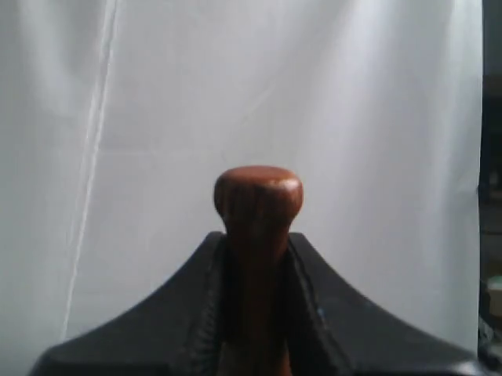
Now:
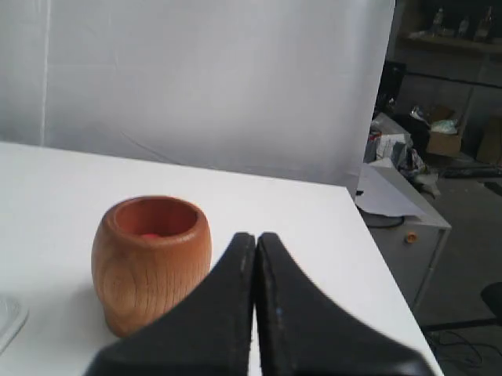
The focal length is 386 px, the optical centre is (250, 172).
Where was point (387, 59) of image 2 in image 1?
hidden
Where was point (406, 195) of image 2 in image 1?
out of view
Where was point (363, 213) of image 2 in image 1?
out of view
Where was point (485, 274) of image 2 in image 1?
out of view
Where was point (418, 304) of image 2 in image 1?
out of view
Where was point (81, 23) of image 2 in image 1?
[117, 253]
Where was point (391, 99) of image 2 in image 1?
hidden
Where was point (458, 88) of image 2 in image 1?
out of view
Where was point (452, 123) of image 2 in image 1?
out of view
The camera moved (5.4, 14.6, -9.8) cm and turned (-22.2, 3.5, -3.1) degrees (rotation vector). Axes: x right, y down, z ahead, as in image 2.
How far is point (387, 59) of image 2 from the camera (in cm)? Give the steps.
In image 1: hidden, so can't triangulate
Estimated depth ≈ 328.8 cm
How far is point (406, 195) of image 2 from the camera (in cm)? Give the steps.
In image 1: out of view, so can't triangulate
Estimated depth ≈ 106.8 cm
